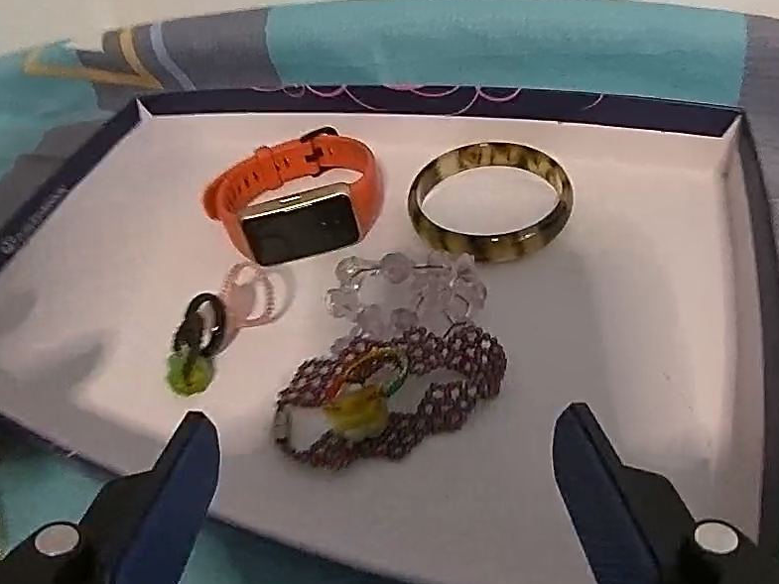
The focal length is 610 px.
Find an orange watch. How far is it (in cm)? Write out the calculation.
Location: (321, 219)
Edges: (222, 223), (380, 173)
Span in the image = sqrt((380 - 222)^2 + (223 - 173)^2) = 166 px
Real span: about 6.2 cm
Distance = focal length * real span / span in the image = 610 * 6.2 / 166 = 22.8 cm
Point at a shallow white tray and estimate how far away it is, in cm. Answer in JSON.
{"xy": [635, 317], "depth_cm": 17.9}
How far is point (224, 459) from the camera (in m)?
0.172
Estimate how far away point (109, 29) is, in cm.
38.2
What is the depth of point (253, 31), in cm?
32.8
